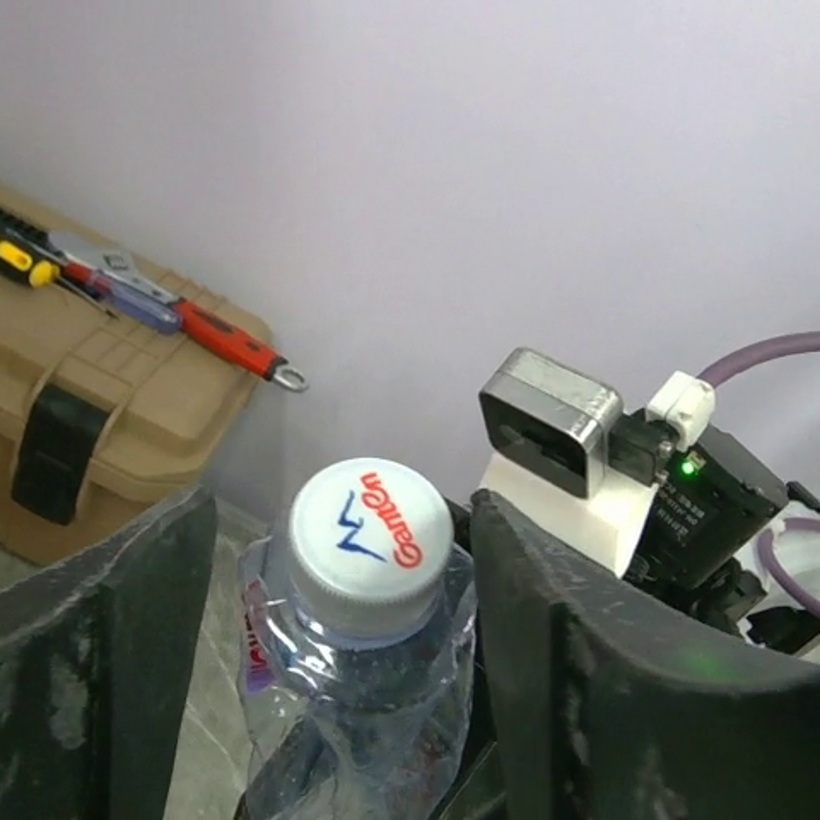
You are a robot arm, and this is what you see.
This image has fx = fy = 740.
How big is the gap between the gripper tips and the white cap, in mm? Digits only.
12
